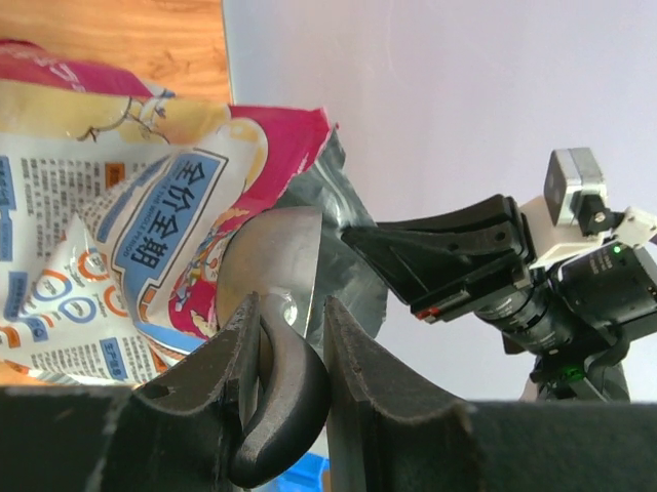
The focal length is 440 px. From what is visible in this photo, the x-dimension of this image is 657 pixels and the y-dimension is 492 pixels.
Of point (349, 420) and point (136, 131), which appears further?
point (136, 131)

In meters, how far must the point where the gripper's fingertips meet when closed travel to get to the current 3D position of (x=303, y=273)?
0.03

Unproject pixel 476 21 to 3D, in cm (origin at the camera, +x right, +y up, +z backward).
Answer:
(20.5, 31.4, -63.0)

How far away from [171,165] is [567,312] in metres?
0.32

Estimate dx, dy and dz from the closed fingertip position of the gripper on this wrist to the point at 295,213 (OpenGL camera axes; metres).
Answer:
(-0.003, 0.033, -0.046)

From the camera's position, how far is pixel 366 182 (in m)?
0.77

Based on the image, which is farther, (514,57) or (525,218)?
(514,57)

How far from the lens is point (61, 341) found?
0.29 m

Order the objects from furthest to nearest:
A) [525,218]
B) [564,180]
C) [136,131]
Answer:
[525,218]
[564,180]
[136,131]

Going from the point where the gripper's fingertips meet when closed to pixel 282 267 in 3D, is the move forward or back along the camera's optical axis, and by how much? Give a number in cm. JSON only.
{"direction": "forward", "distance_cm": 2.6}

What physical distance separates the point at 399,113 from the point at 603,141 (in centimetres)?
28.6

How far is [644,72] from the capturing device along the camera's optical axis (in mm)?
595

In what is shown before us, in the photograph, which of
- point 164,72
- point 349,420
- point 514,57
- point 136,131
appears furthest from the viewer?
point 514,57

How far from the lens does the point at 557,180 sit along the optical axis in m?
0.30

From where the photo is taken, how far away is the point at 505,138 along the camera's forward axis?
2.225ft

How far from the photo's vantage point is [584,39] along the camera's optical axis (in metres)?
0.60

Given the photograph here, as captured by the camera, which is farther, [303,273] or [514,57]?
[514,57]

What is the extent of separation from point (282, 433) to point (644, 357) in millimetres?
831

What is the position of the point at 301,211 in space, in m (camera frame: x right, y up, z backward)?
(-0.012, 0.015, -0.196)

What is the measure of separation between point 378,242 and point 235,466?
0.26 meters

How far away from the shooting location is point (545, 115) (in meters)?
0.65

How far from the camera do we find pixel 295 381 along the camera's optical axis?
0.10m

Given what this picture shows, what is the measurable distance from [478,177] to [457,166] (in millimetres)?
37

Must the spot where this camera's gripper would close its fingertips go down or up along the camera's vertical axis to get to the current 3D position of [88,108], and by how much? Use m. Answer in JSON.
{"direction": "up", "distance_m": 0.095}

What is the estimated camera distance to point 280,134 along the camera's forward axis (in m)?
0.24

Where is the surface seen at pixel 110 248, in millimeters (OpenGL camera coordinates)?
(-122, -1, -239)

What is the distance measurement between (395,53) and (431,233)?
44.3cm
